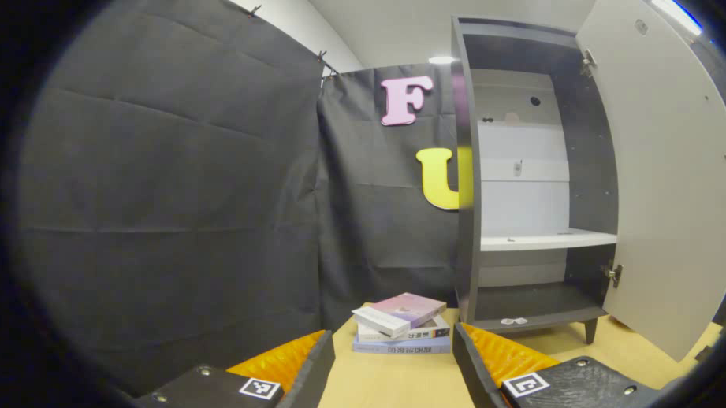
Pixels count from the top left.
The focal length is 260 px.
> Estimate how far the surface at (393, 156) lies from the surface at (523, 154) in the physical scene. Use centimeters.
64.2
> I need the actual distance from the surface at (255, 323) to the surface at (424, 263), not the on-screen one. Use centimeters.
76.8
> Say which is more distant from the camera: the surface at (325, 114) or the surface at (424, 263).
surface at (325, 114)
